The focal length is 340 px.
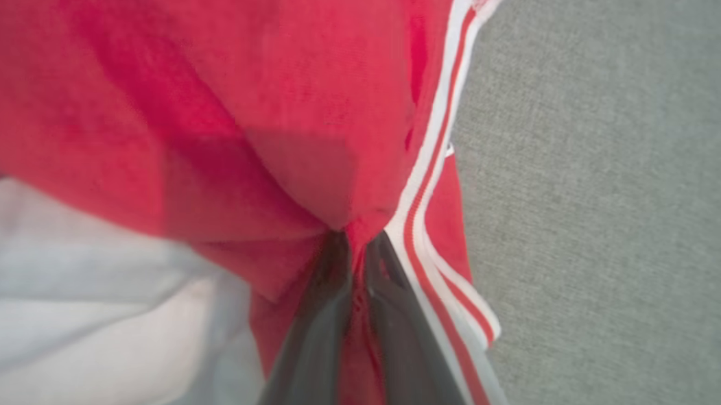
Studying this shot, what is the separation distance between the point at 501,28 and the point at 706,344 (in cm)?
15.0

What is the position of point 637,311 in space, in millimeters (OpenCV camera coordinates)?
(104, 41, 120)

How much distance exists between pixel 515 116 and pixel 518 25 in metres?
0.036

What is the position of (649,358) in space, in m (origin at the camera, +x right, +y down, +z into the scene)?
(0.110, 0.060, 0.120)

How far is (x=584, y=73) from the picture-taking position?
0.127m

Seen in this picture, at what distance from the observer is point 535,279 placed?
11.4cm

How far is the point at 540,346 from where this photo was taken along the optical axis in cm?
11.3

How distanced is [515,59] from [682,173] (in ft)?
0.279

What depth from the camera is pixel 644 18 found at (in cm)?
13.7

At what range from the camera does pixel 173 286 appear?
0.336 feet

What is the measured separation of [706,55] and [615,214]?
0.096m

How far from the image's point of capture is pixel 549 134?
121 mm

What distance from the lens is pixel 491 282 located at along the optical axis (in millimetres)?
111

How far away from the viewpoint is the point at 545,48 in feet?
0.409
